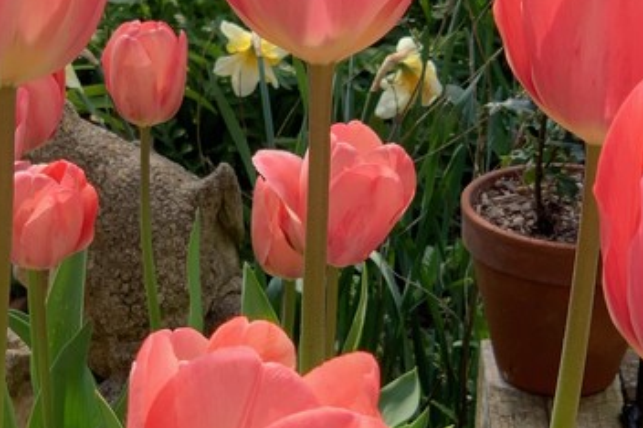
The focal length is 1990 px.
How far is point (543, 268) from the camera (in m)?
2.271
